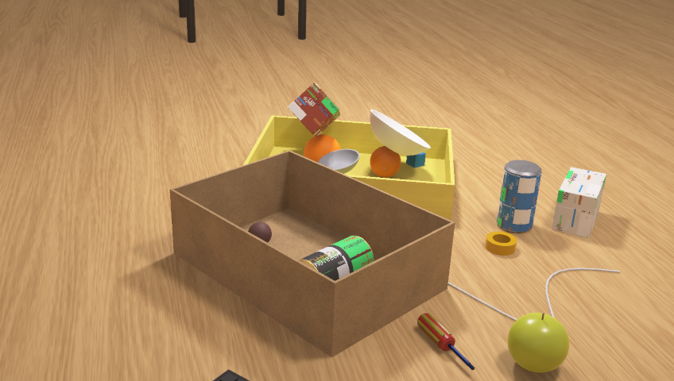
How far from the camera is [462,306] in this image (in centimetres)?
116.0

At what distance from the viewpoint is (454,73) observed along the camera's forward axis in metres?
2.316

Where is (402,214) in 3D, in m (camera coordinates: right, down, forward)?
(0.106, 0.039, 1.224)

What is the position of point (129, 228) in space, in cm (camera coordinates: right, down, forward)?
(-37.0, 6.9, 134.5)

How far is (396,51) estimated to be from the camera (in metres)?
2.522

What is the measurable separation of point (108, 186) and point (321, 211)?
450 mm

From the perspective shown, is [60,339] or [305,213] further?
[305,213]

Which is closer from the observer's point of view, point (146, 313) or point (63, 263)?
point (146, 313)

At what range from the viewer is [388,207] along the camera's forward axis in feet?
4.077

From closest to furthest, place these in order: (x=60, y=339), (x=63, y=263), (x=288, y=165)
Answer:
(x=60, y=339) → (x=63, y=263) → (x=288, y=165)

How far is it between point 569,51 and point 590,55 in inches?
2.97

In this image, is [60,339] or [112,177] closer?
[60,339]

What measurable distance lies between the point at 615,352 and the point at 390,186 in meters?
0.504

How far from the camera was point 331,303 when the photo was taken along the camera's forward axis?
1.003 metres

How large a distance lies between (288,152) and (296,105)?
0.111 m

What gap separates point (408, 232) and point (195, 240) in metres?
0.344

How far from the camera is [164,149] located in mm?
1683

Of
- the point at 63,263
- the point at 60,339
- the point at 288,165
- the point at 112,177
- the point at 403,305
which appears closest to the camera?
the point at 60,339

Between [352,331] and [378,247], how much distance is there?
0.261 m

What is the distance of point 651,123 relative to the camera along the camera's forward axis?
6.441 ft

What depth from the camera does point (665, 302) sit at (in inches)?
46.98

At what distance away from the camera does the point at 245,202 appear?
1349 mm

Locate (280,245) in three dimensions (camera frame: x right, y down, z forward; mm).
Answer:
(-98, 96, 1305)
